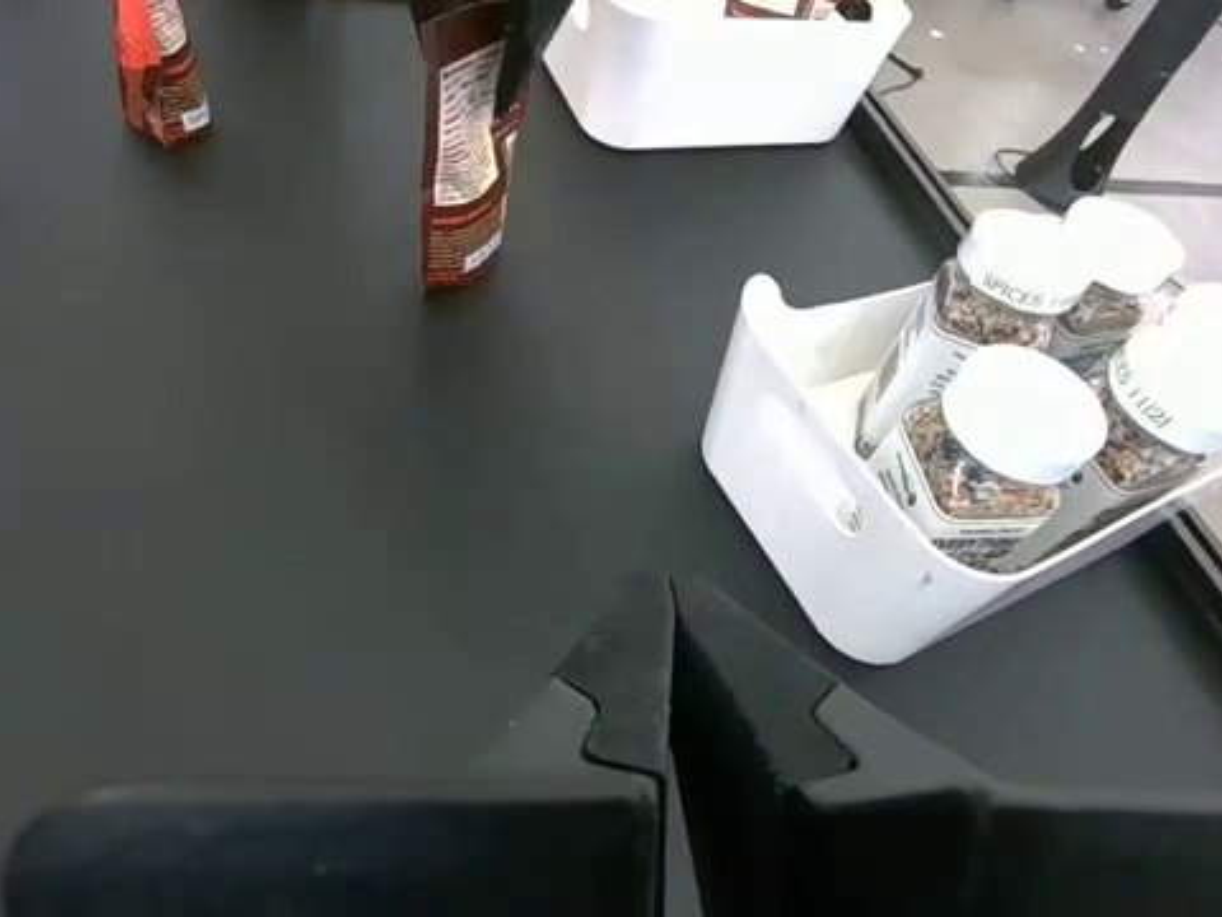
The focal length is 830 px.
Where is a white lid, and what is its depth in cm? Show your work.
Pixel: (1024, 411)
Edges: (961, 371), (1088, 460)
Span in the image = √((1088 − 961)² + (460 − 371)²) = 155 px
True span ≈ 4.3 cm
Depth = focal length × true span ÷ span in the image = 830 × 4.3 ÷ 155 = 23.0 cm
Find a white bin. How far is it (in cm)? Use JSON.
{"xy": [678, 77], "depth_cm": 45.3}
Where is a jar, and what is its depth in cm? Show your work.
Pixel: (973, 462)
Edges: (915, 521), (1076, 376)
Span in the image = √((1076 − 915)² + (521 − 376)²) = 217 px
True span ≈ 6.4 cm
Depth = focal length × true span ÷ span in the image = 830 × 6.4 ÷ 217 = 24.5 cm
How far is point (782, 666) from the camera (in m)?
0.076
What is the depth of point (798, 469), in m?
0.291
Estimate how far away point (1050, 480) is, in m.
0.241
